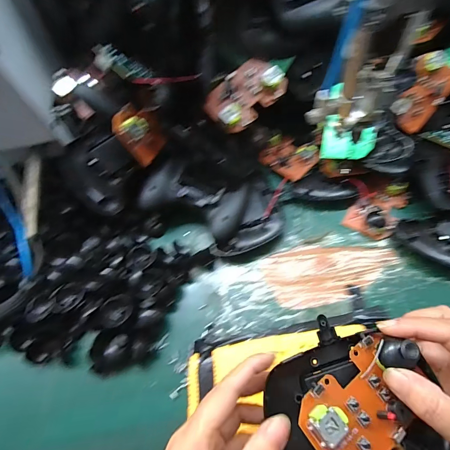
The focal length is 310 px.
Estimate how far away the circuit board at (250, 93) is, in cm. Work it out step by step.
Edges: (214, 121), (277, 65)
True span ~ 9.9 cm
Apparent span = sqrt((277 - 214)**2 + (121 - 65)**2) = 84 px
Depth = focal length * true span / apparent span = 310 * 9.9 / 84 = 36.5 cm
